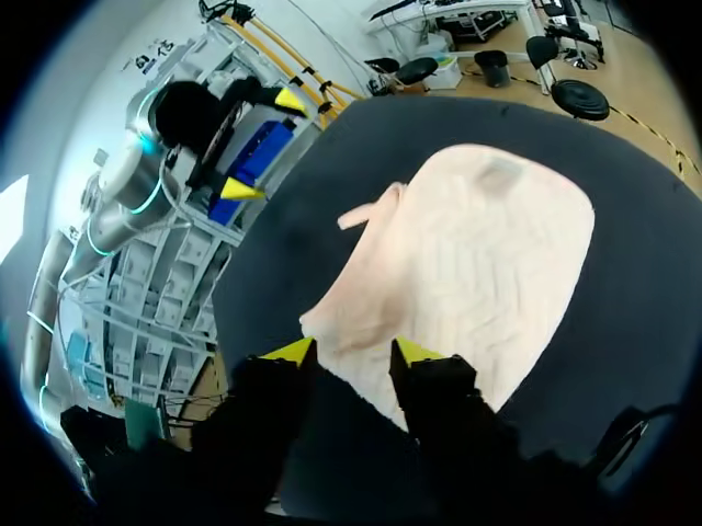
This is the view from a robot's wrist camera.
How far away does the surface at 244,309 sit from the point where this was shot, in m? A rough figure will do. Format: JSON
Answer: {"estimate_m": 0.42}
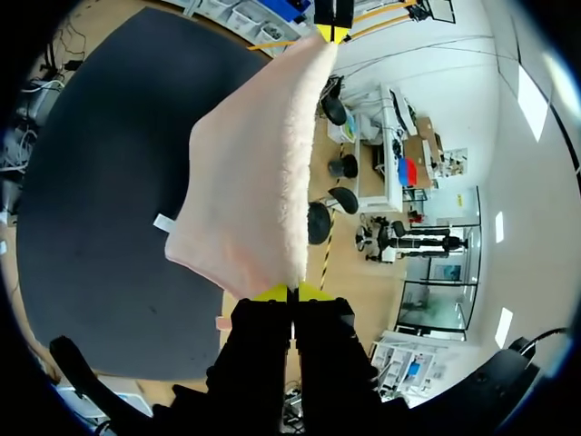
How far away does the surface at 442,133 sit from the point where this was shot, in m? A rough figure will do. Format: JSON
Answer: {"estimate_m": 2.24}
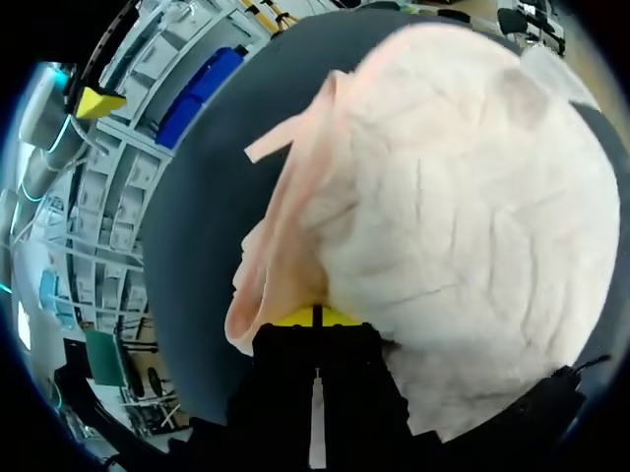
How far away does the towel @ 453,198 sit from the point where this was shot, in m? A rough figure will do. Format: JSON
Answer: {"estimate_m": 0.10}
